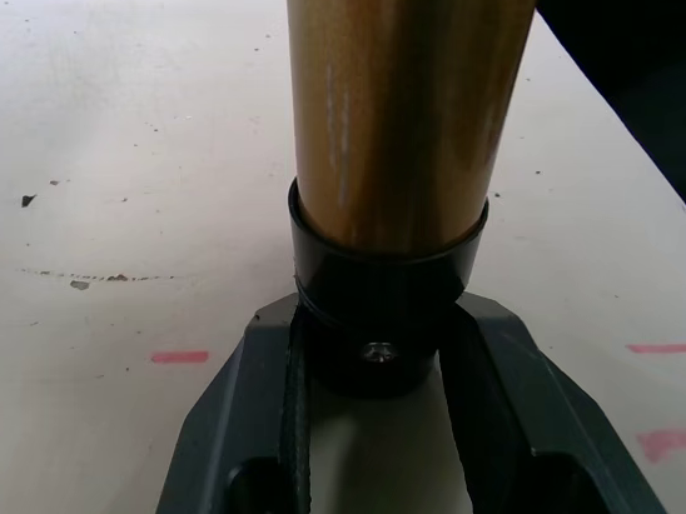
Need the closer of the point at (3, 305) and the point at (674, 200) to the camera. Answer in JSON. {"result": "point at (3, 305)"}
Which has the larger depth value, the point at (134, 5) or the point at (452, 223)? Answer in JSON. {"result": "point at (134, 5)"}
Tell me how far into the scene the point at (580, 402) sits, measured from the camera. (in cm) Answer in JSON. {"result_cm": 6.4}
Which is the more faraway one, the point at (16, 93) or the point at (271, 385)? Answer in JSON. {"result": "point at (16, 93)"}
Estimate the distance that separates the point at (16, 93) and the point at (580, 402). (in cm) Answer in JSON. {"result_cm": 16.3}
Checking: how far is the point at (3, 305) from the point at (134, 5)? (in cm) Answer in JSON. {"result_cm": 13.5}
